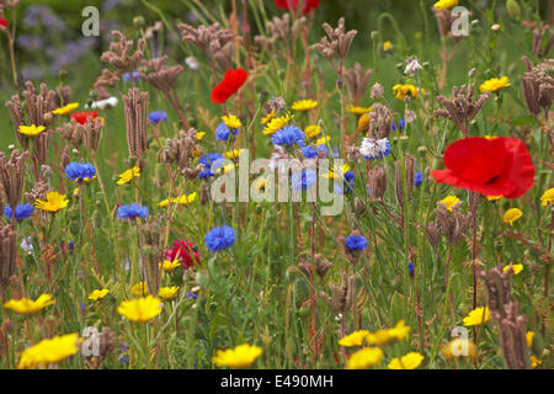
| camera-nearest of point (177, 147) and the yellow corn marigold at (49, 351) | the yellow corn marigold at (49, 351) |
| camera-nearest of the red poppy flower at (488, 166) and the blue cornflower at (288, 137) | the red poppy flower |
| camera-nearest of point (467, 164) and point (411, 86) | point (467, 164) |
| distance from camera to point (454, 296) | 1040 millimeters |
